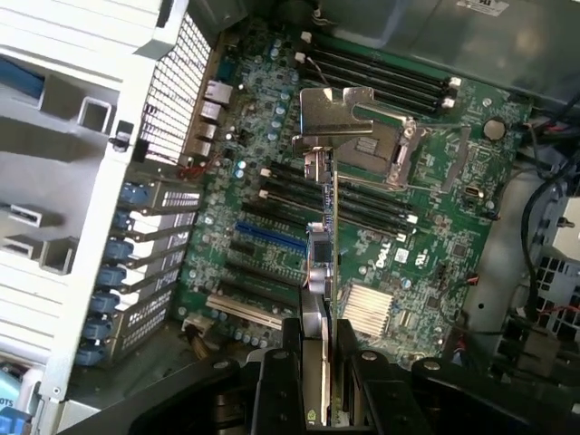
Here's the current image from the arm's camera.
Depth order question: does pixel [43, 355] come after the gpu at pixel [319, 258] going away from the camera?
Yes.
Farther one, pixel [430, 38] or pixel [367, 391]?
pixel [430, 38]
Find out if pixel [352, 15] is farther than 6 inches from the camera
Yes.
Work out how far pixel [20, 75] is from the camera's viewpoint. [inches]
12.8
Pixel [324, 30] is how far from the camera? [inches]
13.6
